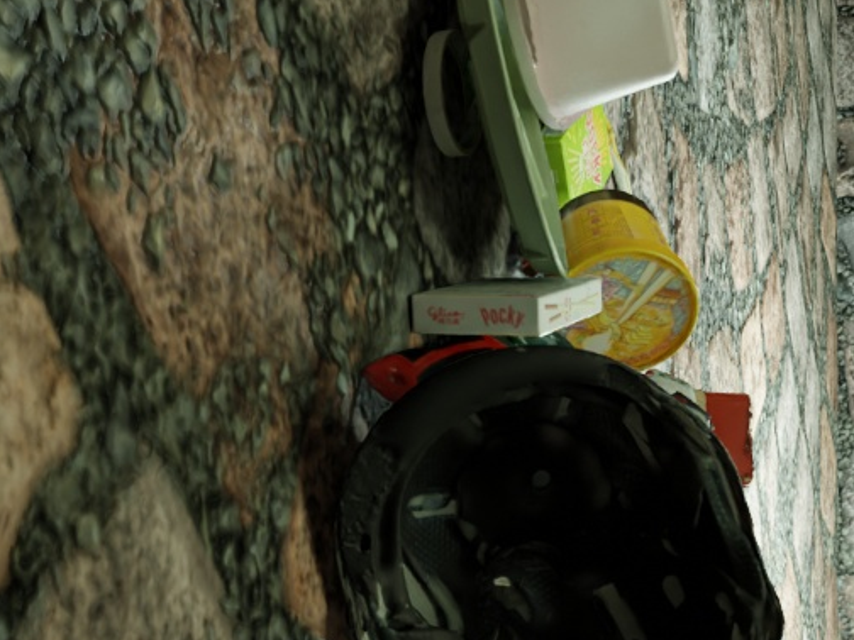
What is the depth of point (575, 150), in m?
1.31
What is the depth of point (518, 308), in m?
1.02
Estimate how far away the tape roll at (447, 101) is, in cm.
105.0
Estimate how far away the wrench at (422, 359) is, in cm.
101.1
